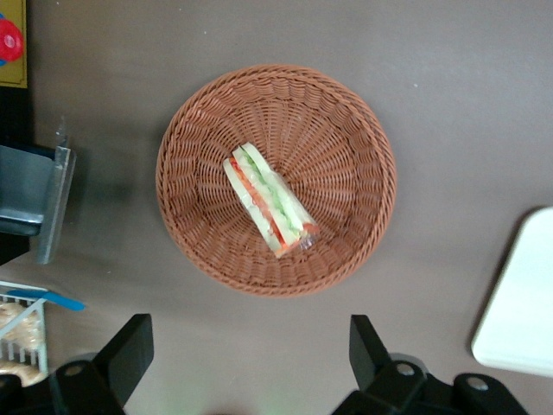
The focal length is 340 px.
Operator: What's the actual width across the sandwich, in cm?
Robot: 5.5 cm
Operator: In this image, is the basket at (315, 131) narrower than 12 cm?
Robot: no
Operator: Determine the distance from the basket at (315, 131) to the sandwich at (282, 220). Give it in cm.
Robot: 13.5 cm
